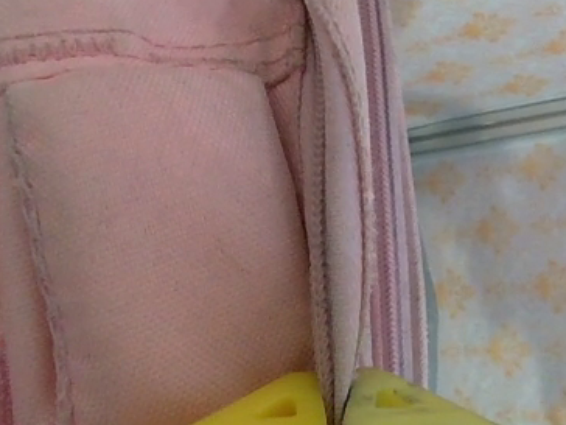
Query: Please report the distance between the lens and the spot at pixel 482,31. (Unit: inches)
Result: 21 inches
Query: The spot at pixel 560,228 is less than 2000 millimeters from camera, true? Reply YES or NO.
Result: YES
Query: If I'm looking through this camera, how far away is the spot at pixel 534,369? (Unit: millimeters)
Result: 667 millimeters
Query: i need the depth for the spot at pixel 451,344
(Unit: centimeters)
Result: 73 centimeters
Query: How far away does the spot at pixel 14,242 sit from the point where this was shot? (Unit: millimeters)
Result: 106 millimeters
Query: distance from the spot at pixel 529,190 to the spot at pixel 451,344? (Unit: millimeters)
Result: 206 millimeters
